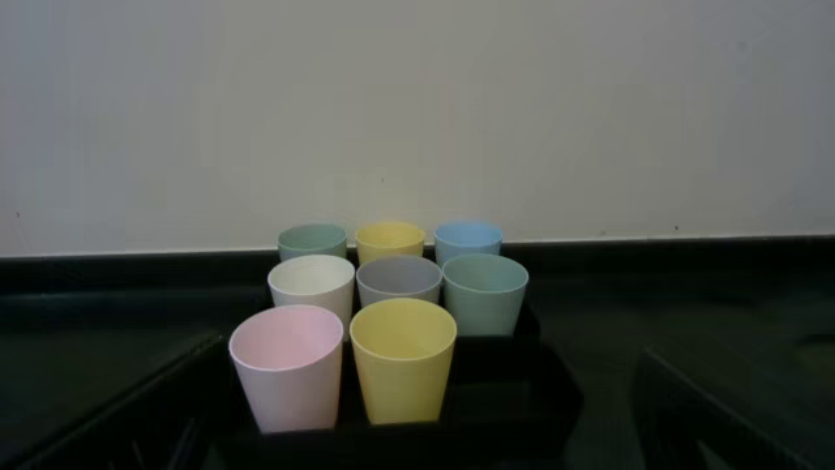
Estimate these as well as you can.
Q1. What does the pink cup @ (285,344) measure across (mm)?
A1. Just about 67 millimetres.

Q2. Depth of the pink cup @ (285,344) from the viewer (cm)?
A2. 32.5 centimetres, roughly.

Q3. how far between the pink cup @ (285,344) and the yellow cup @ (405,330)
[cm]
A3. Straight line: 9.4 centimetres.

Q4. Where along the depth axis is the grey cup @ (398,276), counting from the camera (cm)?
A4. Estimated at 41.3 centimetres.

